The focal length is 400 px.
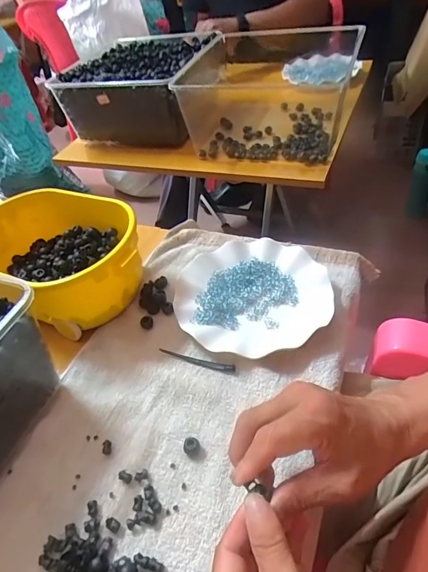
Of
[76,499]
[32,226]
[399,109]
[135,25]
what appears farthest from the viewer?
[399,109]

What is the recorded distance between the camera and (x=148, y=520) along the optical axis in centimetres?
33.7

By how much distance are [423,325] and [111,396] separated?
0.35 m

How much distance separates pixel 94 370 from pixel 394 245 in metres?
1.32

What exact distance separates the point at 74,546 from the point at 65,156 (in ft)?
2.54

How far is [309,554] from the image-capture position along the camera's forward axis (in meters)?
0.30

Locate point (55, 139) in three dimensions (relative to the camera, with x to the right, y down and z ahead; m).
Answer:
(-0.897, -0.828, 2.244)

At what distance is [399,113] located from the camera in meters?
1.46

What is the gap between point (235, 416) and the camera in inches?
15.61

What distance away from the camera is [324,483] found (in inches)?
10.88

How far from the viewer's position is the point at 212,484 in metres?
0.35

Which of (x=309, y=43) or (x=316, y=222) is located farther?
(x=316, y=222)

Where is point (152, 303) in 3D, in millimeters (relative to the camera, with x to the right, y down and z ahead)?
(-77, 22, 501)

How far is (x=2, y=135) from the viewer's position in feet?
4.49

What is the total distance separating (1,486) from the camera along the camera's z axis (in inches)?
14.67

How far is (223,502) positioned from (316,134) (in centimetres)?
68.5

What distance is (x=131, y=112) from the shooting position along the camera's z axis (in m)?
0.81

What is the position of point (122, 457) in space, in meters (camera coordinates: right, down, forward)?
(-0.087, 0.163, 0.380)

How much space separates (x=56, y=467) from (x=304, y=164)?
61.0cm

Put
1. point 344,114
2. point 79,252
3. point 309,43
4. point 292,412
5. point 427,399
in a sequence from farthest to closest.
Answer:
1. point 309,43
2. point 344,114
3. point 79,252
4. point 427,399
5. point 292,412

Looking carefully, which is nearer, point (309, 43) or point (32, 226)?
point (32, 226)

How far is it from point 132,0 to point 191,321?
1186 mm
